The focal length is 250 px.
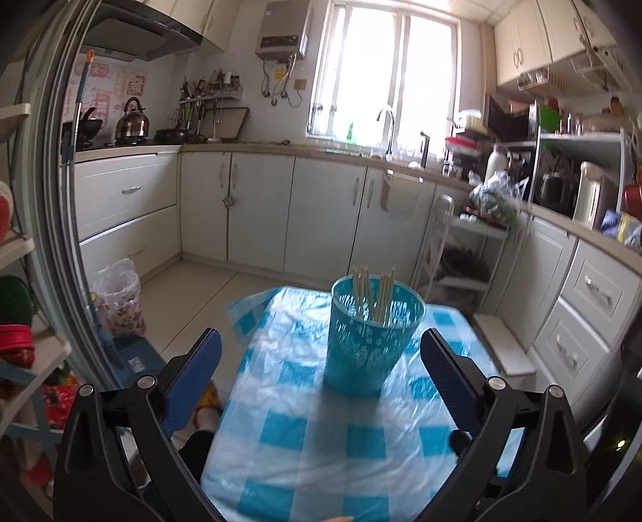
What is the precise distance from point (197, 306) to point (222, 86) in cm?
158.1

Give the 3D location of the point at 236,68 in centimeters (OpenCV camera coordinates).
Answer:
(-64.7, -150.5, 142.4)

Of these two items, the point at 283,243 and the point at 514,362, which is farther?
the point at 283,243

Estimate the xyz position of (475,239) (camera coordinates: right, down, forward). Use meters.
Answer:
(0.850, -0.117, 1.155)

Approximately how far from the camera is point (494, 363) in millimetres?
669

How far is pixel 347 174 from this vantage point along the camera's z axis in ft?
3.886

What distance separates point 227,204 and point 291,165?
433 mm

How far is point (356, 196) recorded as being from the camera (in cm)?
122.0

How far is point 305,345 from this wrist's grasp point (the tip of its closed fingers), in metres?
0.328

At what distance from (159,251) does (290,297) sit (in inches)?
45.16

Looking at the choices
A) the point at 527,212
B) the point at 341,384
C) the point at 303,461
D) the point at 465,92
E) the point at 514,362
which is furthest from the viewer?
the point at 465,92

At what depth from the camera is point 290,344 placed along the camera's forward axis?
1.413 feet

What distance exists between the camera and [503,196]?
85.3 centimetres

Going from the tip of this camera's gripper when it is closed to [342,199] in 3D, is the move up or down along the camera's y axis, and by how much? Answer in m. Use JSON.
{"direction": "up", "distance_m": 0.350}

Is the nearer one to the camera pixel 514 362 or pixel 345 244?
pixel 514 362

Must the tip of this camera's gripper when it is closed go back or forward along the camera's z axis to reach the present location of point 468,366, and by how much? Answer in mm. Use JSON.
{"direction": "back", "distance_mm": 55}

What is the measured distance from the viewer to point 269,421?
0.277m

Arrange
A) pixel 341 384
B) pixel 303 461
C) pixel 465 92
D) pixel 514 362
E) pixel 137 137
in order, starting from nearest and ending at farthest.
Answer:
pixel 303 461
pixel 341 384
pixel 514 362
pixel 137 137
pixel 465 92

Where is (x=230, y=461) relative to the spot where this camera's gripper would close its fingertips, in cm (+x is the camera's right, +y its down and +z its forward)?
(-10.5, 20.1, 7.5)

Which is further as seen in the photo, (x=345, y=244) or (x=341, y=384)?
(x=345, y=244)

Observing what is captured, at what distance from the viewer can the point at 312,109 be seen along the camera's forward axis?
1.581m

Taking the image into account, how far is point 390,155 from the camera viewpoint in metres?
1.511

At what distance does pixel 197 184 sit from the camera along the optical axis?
51.25 inches

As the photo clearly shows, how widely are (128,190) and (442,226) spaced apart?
1.517 metres

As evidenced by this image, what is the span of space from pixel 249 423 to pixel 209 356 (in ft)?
0.801

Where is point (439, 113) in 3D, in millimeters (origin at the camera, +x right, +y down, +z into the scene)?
(912, -1116, 1466)

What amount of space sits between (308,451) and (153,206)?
1.390m
